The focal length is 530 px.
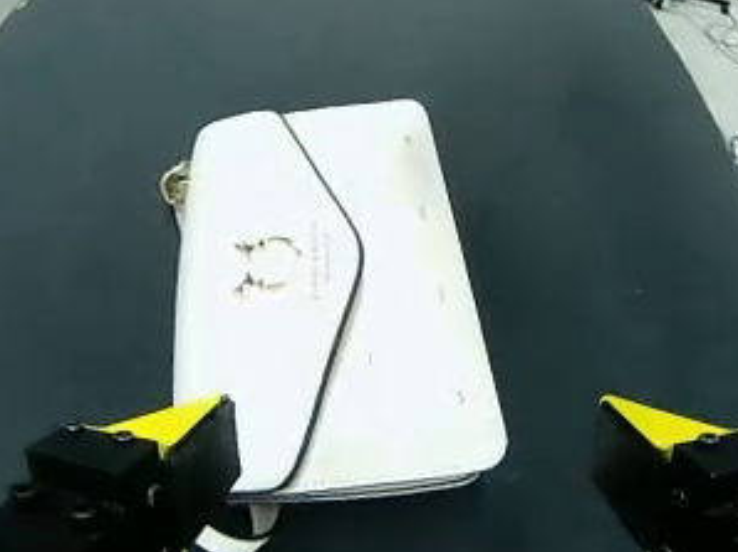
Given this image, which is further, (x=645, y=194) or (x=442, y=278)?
(x=645, y=194)

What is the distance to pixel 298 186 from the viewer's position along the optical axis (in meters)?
0.247

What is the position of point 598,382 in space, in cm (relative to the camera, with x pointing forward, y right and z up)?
(26.7, 12.5, -6.1)

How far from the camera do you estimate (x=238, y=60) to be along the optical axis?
0.375 m

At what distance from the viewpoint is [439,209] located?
0.803 ft

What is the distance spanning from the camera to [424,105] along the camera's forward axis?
0.356 metres

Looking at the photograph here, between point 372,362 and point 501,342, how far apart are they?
0.321 ft

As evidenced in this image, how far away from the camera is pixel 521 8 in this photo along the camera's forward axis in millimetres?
419

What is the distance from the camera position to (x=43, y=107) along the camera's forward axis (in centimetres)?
35.3

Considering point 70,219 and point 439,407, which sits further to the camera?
point 70,219

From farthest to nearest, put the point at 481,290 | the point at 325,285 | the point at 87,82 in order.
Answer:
1. the point at 87,82
2. the point at 481,290
3. the point at 325,285

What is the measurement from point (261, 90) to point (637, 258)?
286 millimetres

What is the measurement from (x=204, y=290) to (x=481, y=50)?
29.6 centimetres

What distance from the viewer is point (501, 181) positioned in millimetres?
327

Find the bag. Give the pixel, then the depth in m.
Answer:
(342, 300), 0.218 m

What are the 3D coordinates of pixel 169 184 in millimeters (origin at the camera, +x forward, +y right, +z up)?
(300, -122, 53)

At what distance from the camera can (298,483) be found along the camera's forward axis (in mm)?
186

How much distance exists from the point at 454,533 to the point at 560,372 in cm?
10.4
